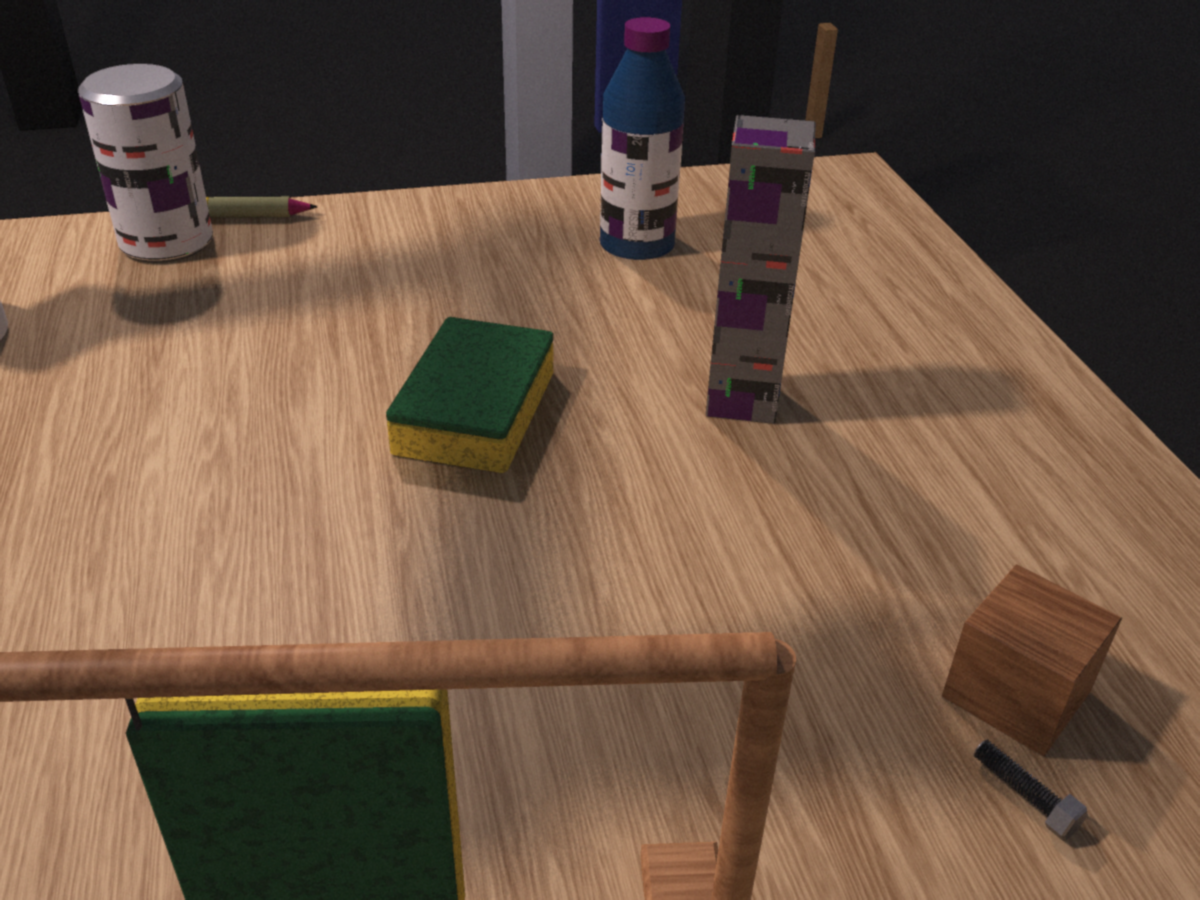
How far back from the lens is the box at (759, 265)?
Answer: 630 mm.
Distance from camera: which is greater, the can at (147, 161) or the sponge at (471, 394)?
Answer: The can.
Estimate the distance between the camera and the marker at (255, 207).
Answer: 875 mm.
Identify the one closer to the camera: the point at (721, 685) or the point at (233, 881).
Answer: The point at (233, 881).
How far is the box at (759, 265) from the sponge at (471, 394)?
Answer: 176 mm.
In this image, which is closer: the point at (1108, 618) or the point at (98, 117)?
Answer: The point at (1108, 618).
